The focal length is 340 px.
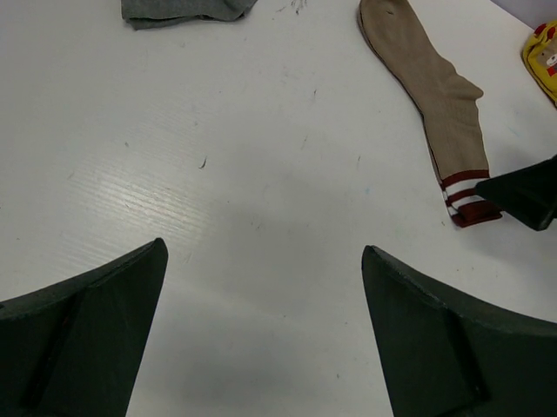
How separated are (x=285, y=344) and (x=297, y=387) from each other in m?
0.04

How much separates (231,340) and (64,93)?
264 mm

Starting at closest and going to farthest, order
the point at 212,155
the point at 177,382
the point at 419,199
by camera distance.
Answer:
the point at 177,382 → the point at 212,155 → the point at 419,199

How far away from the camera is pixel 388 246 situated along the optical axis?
0.37 metres

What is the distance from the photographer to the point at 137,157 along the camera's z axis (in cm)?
30.5

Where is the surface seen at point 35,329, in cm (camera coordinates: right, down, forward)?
(-5.0, 2.5, 6.9)

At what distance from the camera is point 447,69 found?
0.42 metres

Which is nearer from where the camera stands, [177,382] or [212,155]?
[177,382]

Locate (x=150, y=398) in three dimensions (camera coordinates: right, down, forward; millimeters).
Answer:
(-105, 156, 280)

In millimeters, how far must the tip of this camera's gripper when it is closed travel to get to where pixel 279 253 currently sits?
183

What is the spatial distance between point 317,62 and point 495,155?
261mm

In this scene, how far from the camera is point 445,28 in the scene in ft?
1.44

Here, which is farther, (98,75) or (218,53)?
(218,53)

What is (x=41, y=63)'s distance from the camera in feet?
0.96

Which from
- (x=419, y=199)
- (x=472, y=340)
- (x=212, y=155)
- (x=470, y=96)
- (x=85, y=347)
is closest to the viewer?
(x=472, y=340)

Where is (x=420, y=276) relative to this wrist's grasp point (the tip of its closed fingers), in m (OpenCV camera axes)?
(0.050, 0.003, -0.044)

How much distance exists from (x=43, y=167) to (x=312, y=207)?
242mm

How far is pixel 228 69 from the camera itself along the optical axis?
342mm

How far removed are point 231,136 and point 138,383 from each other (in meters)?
0.23

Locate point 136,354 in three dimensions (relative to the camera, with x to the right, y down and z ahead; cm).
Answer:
(-5.0, 5.1, 11.9)

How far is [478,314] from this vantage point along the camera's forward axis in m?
0.07

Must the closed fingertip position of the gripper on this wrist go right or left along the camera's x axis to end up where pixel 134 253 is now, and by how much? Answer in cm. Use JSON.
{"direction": "left", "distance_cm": 4.7}

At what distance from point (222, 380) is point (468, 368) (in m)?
0.27

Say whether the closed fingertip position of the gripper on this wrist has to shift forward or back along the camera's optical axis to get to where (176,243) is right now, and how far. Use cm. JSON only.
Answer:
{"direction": "forward", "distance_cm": 15.5}

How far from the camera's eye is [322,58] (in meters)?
0.38

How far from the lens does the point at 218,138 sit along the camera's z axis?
1.079ft

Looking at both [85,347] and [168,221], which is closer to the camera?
[85,347]
